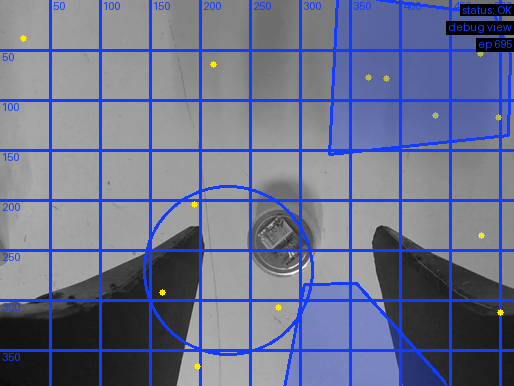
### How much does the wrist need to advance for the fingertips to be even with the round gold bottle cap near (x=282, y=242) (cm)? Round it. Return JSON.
{"value_cm": 2}

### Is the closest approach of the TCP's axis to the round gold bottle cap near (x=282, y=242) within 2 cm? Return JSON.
{"value": false}

